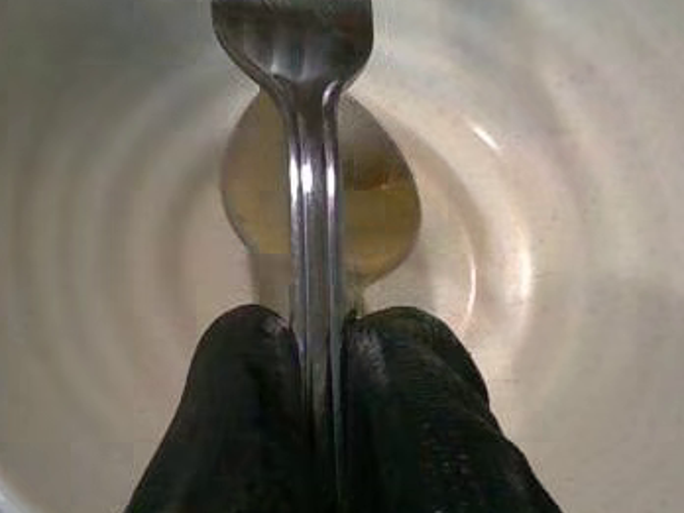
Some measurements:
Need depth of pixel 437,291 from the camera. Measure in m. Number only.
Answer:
0.175
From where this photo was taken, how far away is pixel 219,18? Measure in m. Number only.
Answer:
0.119
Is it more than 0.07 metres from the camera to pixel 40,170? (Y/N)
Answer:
Y
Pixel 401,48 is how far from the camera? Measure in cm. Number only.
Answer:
18.0
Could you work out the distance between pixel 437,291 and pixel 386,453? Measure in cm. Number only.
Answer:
10.6
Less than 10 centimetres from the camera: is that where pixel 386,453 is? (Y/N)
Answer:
Y
